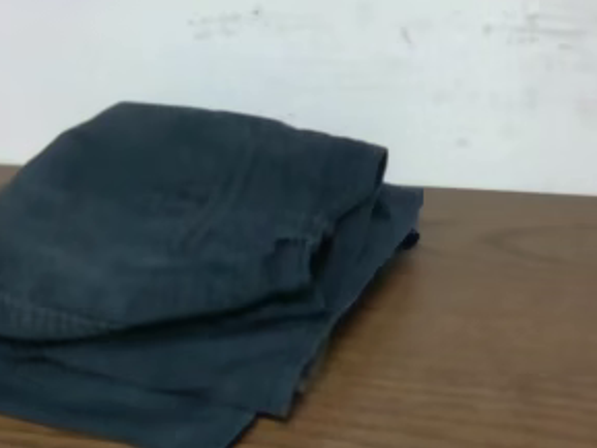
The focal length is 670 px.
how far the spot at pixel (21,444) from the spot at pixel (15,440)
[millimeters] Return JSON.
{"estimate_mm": 5}
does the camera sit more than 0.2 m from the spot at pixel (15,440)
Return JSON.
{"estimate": true}
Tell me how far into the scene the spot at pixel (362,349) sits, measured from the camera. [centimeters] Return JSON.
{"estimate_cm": 39.6}
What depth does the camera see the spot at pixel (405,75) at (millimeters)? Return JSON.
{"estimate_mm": 571}
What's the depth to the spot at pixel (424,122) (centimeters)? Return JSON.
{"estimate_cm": 58.4}
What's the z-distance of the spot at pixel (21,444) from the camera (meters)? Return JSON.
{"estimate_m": 0.344}
